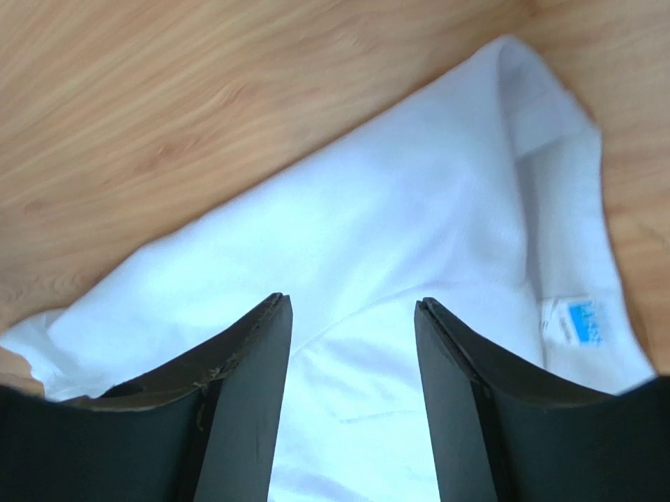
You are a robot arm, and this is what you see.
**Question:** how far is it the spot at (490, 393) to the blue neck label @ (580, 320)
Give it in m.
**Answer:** I get 0.149 metres.

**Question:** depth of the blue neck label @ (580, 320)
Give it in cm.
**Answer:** That's 19.2 centimetres.

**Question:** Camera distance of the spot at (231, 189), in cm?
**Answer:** 23.0 centimetres, roughly.

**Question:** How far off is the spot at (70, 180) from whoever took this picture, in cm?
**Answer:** Somewhere near 28.1 centimetres.

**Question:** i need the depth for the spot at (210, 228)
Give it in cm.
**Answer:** Estimated at 24.8 centimetres.

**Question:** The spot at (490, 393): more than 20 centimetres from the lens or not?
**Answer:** no

